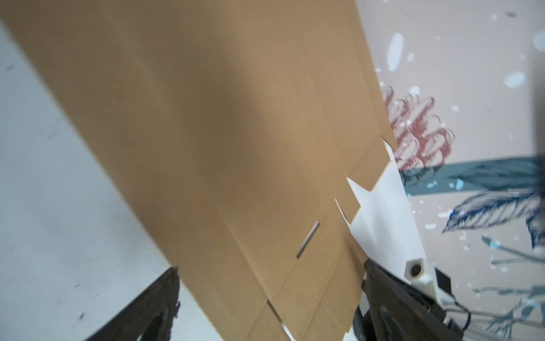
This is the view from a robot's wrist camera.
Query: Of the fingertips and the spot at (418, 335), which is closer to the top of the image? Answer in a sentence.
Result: The fingertips are closer to the top edge than the spot at (418, 335).
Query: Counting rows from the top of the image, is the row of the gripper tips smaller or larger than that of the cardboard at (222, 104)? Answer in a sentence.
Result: The row number is larger for the gripper tips.
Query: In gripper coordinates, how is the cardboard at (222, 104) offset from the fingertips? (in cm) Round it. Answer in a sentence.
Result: It's 5 cm to the left, 6 cm up and 12 cm forward.
